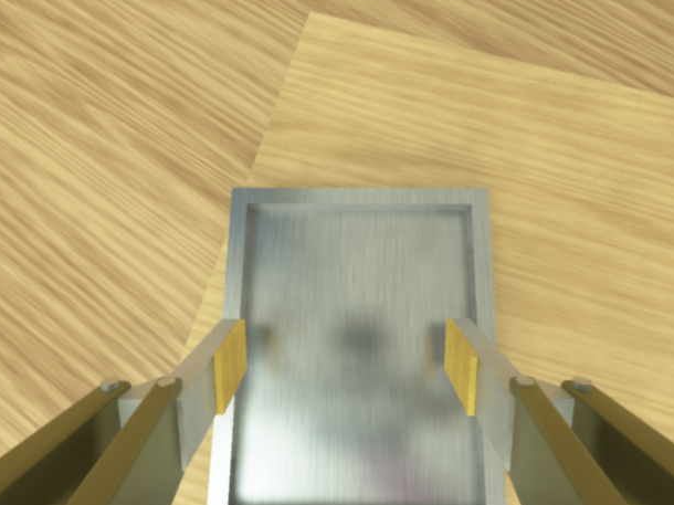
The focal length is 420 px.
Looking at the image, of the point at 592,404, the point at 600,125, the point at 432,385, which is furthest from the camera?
the point at 600,125

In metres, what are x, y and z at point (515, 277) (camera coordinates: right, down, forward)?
(0.082, 0.012, 0.193)

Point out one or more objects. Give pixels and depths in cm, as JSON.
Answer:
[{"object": "tray", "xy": [355, 353], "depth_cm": 18.7}]

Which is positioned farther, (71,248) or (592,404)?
(71,248)

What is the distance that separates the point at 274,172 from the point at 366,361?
0.101 meters

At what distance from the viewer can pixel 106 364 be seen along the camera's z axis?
196 mm

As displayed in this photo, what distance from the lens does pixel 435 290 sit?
0.627ft

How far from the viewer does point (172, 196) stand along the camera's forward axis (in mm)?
211

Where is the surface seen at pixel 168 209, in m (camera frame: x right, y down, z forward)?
(-0.083, -0.021, 0.210)

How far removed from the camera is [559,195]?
7.86 inches

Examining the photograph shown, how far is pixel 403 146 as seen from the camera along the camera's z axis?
0.209 metres

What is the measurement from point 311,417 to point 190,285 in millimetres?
82

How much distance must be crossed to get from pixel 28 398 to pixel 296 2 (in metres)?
0.238

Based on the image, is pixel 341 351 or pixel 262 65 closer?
pixel 341 351

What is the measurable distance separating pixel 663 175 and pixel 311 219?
0.170 m

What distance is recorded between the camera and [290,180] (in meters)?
0.209

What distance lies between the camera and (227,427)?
17.5cm

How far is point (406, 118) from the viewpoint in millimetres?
212
